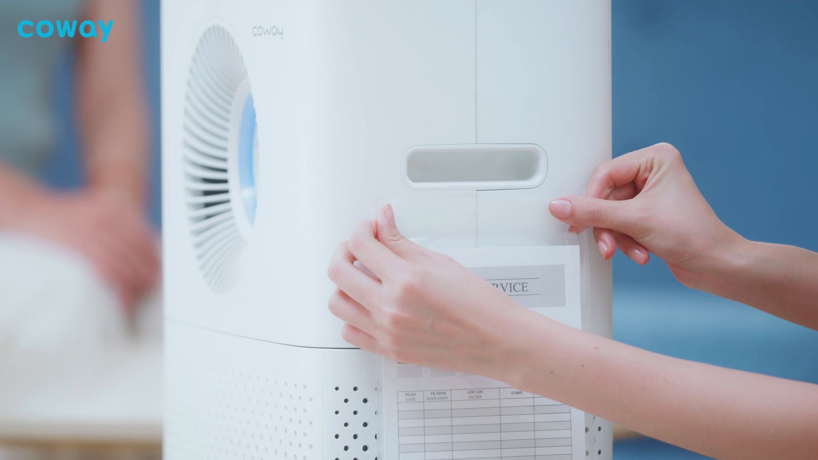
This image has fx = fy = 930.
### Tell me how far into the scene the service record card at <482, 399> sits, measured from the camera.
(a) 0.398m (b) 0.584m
b

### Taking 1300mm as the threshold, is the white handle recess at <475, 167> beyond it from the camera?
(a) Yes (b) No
b

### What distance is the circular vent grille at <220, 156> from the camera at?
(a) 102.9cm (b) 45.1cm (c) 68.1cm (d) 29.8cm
c

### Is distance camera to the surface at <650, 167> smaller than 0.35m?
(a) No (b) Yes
a

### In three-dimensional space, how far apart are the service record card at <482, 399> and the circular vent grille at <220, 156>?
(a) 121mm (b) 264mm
b

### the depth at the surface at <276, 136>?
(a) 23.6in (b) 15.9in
a

